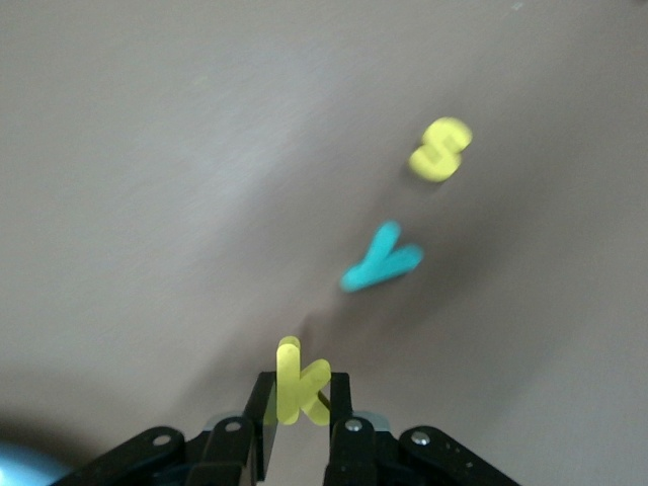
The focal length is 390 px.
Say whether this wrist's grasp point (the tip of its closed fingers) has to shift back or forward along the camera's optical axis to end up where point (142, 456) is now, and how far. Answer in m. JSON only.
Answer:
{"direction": "back", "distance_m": 0.062}

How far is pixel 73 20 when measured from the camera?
0.536 feet

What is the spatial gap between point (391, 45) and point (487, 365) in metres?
0.153

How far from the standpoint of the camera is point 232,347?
0.184 metres

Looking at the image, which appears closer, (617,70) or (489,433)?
(617,70)

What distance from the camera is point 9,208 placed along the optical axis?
6.84 inches

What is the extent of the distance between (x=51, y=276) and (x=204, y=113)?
0.336 ft

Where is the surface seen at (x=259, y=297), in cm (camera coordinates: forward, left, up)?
(18.1, 3.1, -2.3)

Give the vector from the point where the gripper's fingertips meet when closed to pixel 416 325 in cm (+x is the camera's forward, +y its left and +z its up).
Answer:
(2.0, -5.2, 2.6)

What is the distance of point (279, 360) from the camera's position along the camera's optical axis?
148mm

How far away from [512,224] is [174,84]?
0.162m

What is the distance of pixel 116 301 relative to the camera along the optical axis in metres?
0.180

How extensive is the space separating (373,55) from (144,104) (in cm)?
10.1

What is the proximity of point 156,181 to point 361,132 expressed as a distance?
93mm

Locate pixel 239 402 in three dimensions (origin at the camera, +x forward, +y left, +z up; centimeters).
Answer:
(18.8, 4.2, -7.5)

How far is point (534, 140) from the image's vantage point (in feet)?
0.570

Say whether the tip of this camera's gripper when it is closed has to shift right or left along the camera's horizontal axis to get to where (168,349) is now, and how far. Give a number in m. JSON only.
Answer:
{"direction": "left", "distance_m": 0.064}

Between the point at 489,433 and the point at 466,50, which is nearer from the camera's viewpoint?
the point at 466,50

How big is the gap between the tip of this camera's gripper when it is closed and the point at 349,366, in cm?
3.1

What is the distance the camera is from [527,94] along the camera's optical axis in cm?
17.1

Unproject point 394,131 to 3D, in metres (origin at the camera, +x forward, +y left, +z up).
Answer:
(0.172, -0.029, 0.051)

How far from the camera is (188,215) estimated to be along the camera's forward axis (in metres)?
0.175

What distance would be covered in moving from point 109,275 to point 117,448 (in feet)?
0.308

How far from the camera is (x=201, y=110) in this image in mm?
169

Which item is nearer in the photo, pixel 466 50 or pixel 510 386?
pixel 466 50
